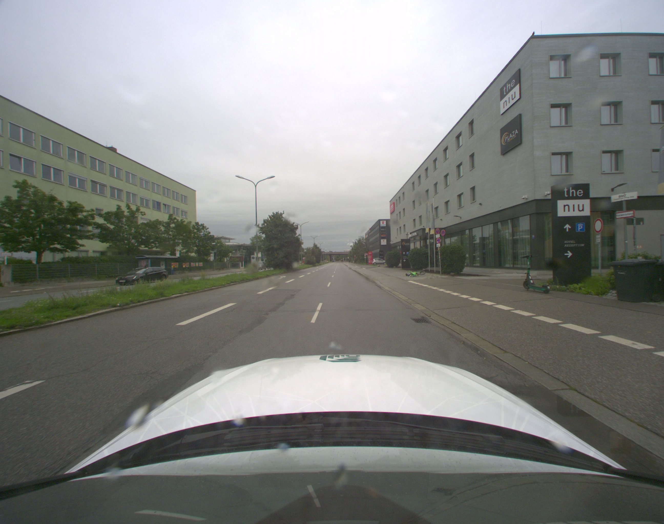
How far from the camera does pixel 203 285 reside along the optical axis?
1370cm

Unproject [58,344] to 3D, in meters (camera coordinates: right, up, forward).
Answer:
(-5.34, -1.58, 4.77)

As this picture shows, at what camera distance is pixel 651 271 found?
239 inches

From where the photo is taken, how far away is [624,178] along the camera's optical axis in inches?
631

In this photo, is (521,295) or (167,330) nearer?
(167,330)

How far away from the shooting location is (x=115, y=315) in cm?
734

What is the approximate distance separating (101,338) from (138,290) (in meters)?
6.30

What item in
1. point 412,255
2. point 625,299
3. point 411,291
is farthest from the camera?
point 412,255

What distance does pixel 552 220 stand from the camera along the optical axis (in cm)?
879

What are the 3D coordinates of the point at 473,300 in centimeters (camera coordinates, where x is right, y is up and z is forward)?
(441, -127, 801)

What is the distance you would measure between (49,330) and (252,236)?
76807 mm

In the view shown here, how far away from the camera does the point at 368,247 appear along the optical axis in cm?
7519

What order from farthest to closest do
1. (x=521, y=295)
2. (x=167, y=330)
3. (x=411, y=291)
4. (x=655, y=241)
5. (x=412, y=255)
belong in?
(x=412, y=255) → (x=655, y=241) → (x=411, y=291) → (x=521, y=295) → (x=167, y=330)

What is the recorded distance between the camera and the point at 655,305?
5.60m

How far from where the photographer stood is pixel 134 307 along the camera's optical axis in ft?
27.4

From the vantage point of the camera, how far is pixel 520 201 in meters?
17.6

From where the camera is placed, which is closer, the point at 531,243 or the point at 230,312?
the point at 230,312

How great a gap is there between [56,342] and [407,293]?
33.3 feet

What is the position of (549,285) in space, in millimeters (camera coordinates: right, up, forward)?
(6988, -808, 8139)

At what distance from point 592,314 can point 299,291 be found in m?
10.3

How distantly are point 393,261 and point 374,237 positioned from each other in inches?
1622

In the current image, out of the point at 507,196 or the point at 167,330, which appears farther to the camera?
the point at 507,196

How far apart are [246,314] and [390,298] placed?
17.2ft
